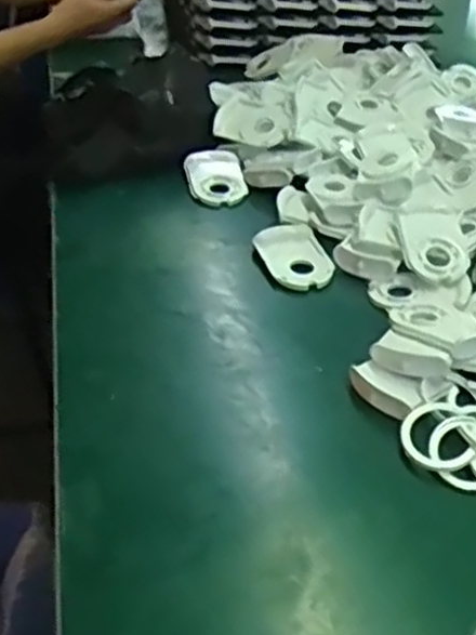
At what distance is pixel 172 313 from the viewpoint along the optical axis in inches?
26.29

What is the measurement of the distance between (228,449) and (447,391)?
0.16 m

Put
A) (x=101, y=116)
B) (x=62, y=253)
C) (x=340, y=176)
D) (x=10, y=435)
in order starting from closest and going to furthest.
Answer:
1. (x=62, y=253)
2. (x=340, y=176)
3. (x=101, y=116)
4. (x=10, y=435)

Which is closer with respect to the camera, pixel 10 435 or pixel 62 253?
pixel 62 253

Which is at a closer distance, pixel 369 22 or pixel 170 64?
pixel 170 64

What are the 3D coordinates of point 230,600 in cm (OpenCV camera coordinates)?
(-0.3, 15.5, 45.9)

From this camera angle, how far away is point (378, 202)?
76.3 cm

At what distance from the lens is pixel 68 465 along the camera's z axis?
52.1 cm

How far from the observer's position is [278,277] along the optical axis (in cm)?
71.5

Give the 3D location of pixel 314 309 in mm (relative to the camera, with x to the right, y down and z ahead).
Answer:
(66, -7, 696)

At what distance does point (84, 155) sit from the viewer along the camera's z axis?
0.87m

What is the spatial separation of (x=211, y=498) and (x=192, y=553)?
4.2 centimetres

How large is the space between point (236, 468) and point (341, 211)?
12.31 inches

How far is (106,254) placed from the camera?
72.0cm

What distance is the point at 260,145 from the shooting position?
0.90 meters

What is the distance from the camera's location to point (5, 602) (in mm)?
1213

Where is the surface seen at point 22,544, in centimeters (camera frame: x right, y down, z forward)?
(-31.1, 32.7, 123.0)

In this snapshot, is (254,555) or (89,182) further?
(89,182)

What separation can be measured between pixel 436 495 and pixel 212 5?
81.9 centimetres

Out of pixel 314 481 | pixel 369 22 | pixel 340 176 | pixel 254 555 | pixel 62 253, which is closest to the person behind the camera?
pixel 254 555

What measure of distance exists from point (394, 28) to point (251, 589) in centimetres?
96.5

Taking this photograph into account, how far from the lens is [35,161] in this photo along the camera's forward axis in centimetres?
97.2

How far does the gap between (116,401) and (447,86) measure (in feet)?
2.02
